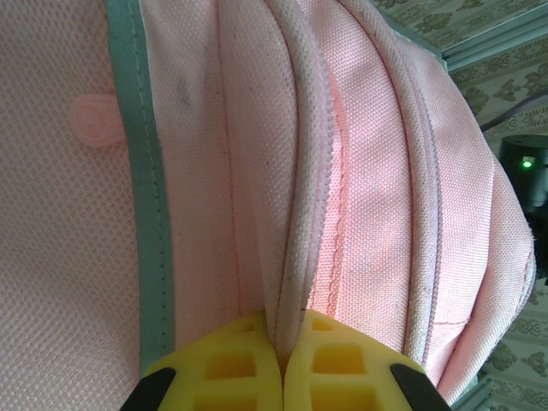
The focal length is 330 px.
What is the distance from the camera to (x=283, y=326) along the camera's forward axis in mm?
72

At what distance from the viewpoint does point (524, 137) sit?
1.015ft

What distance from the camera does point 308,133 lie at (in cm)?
7.3

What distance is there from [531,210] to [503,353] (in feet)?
1.83

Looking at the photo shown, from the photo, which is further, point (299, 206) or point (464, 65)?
point (464, 65)

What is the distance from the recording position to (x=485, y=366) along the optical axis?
0.72 m

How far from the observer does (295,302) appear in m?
0.07

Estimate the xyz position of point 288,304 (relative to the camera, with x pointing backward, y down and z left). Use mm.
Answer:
(-71, 21, -3)

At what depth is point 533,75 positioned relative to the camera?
2.201 feet

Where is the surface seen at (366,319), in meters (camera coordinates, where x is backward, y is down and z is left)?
(-0.104, 0.036, -0.028)

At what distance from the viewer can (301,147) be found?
0.07 m

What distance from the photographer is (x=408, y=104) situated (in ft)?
0.34

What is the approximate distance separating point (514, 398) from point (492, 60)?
721mm

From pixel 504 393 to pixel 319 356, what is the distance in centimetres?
85.9

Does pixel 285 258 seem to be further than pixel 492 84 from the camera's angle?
No

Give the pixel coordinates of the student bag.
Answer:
[368, 171]

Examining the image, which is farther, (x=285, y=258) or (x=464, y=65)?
(x=464, y=65)

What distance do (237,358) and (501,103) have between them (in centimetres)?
85.0
